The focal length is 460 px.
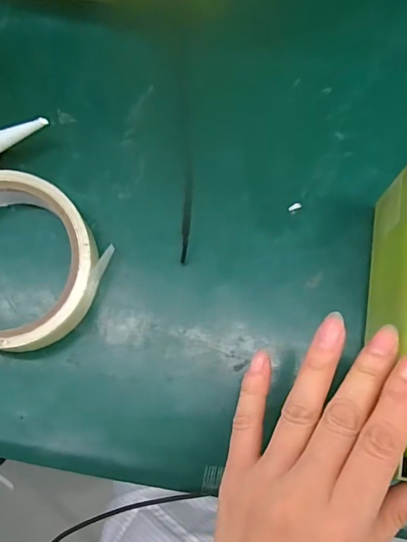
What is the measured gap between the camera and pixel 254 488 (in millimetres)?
178

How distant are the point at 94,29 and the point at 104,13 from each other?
1.0 centimetres

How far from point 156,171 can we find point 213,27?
89 millimetres

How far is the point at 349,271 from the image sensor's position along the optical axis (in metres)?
0.266

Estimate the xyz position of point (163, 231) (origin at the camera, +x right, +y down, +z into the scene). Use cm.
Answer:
(-2.3, -1.9, 28.0)

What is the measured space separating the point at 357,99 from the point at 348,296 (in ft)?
0.378

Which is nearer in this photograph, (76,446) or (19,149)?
(76,446)

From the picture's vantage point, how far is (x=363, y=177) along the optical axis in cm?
28.1

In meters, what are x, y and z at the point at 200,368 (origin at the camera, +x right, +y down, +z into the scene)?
(-0.001, 0.057, 0.259)

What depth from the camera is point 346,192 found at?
10.99 inches

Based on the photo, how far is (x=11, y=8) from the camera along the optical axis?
0.320 metres

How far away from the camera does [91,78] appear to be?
1.013 ft

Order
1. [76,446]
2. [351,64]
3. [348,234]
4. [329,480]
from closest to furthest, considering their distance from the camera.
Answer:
[329,480]
[76,446]
[348,234]
[351,64]

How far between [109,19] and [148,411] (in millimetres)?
231

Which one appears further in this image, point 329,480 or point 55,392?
point 55,392

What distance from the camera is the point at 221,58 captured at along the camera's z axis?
0.304m

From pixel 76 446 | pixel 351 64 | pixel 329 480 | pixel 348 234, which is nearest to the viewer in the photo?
pixel 329 480

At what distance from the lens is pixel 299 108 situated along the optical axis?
0.296 metres

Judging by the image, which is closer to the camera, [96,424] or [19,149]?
[96,424]

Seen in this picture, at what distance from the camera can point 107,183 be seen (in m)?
0.291

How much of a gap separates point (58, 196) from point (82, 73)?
0.087 m

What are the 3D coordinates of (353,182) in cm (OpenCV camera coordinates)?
(8.6, -4.7, 28.0)

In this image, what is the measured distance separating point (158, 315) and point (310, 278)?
0.295 feet
